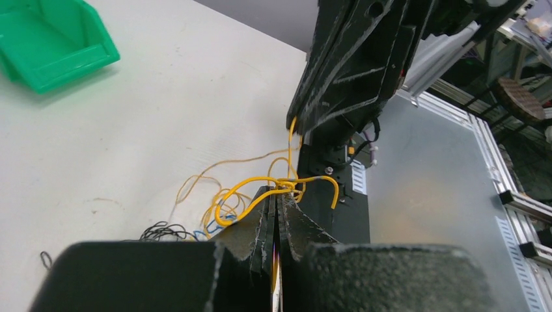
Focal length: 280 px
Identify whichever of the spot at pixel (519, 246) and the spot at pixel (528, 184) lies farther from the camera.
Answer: The spot at pixel (528, 184).
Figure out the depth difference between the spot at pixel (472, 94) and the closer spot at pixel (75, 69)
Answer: Around 180.8 centimeters.
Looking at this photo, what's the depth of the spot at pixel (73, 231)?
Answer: Around 29.3 centimeters.
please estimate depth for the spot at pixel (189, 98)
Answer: Around 45.4 centimeters.
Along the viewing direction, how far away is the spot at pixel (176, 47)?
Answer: Around 50.9 centimeters.
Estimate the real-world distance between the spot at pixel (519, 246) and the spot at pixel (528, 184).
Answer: Around 204.3 centimeters.
